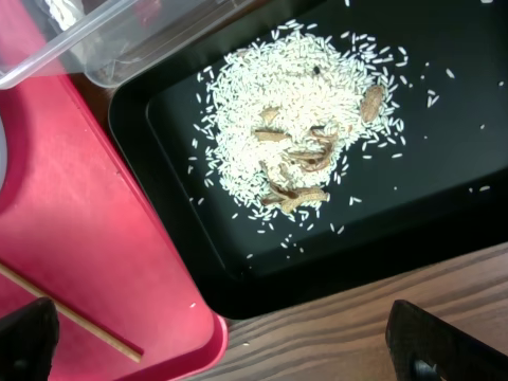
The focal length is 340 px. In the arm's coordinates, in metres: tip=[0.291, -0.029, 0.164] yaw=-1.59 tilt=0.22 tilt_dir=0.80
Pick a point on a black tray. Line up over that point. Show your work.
Black tray: pixel (423, 222)
Spot straight below the gripper: (259, 174)
Gap right in the image ≈ 0.119 m
Gap up in the image ≈ -0.031 m
Image right, in the arm's axes = (cos(yaw), sin(yaw)) = (cos(-1.59), sin(-1.59)) = (-0.019, -1.000)
Image up, in the arm's axes = (-sin(yaw), cos(yaw)) = (1.000, -0.019)
Move = gap right * image right + gap up * image up = 0.119 * (-0.019, -1.000) + (-0.031) * (1.000, -0.019) = (-0.033, -0.118) m
Goal = tip + move = (0.291, -0.029) + (-0.033, -0.118) = (0.258, -0.147) m
Length of the move = sqrt((-0.033)^2 + (-0.118)^2) = 0.123 m
Lined up before moving (within 0.02 m)? 0.123 >= 0.02, so no
